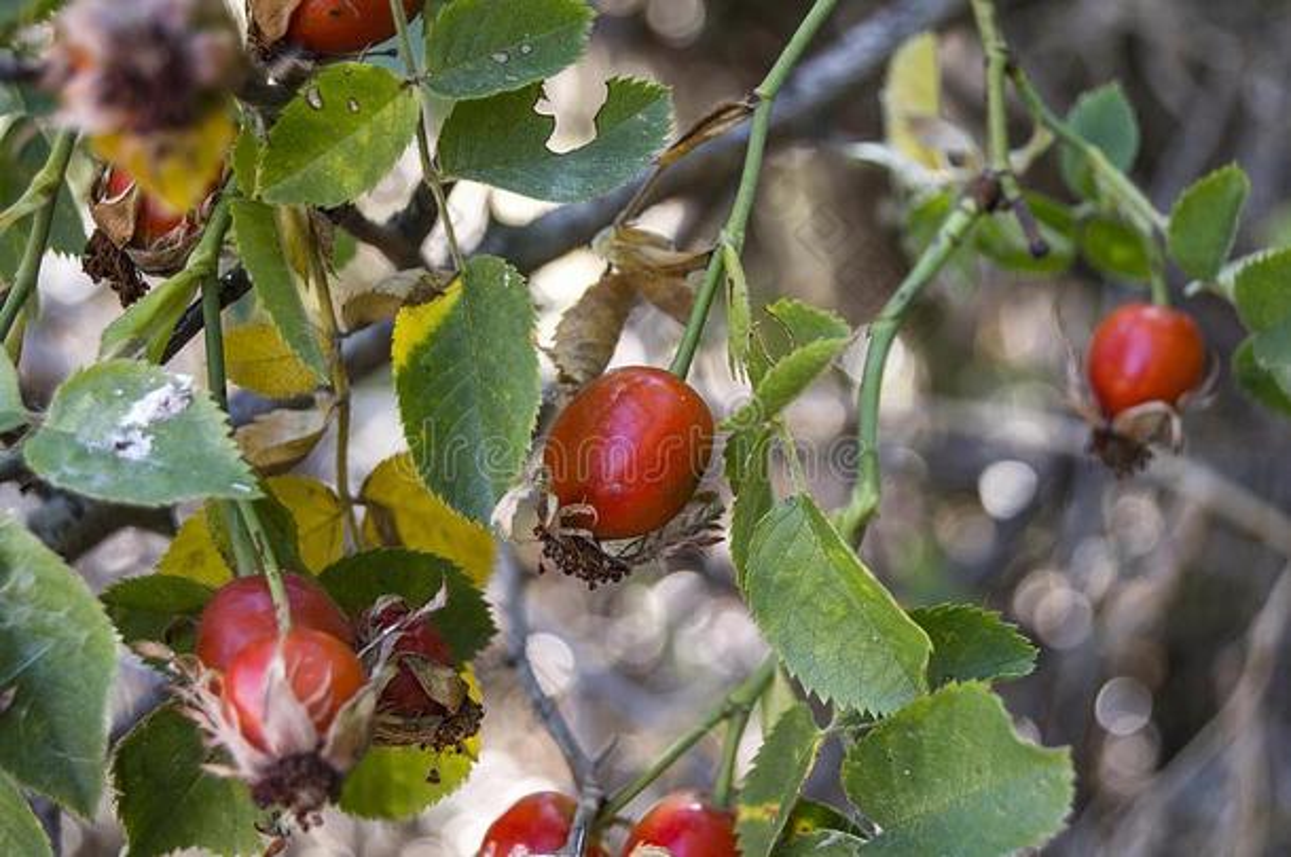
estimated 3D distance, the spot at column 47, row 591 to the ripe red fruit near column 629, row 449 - 61 millimeters
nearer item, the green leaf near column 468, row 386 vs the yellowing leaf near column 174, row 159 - the yellowing leaf
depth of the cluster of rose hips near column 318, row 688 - 235 millimeters
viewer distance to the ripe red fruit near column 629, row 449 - 265 millimeters
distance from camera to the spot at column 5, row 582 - 236 millimeters
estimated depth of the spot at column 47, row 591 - 235 millimeters
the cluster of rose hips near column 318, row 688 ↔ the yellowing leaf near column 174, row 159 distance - 53 millimeters
